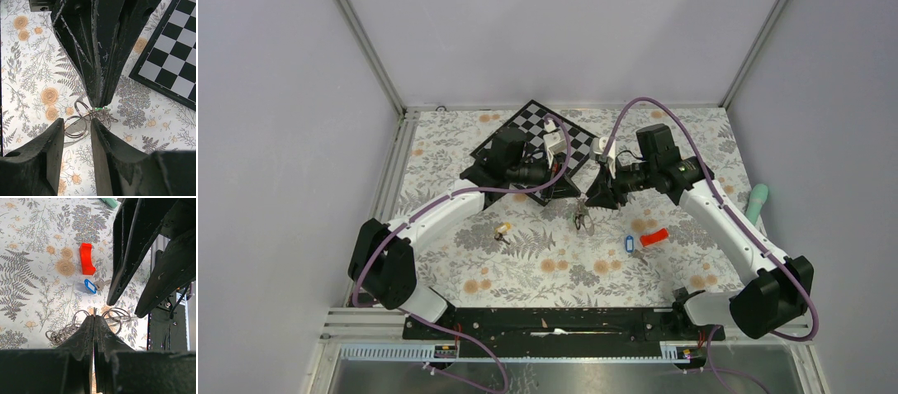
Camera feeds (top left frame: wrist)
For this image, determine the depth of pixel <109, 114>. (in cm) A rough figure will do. Pixel <109, 114> sits about 38 cm away.
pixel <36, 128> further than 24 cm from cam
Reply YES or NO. YES
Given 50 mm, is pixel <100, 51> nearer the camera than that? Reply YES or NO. NO
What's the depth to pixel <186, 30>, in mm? 406 mm or so.
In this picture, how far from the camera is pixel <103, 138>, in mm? The depth is 97 mm.
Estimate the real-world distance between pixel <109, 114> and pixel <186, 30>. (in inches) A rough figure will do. Just about 10 in.
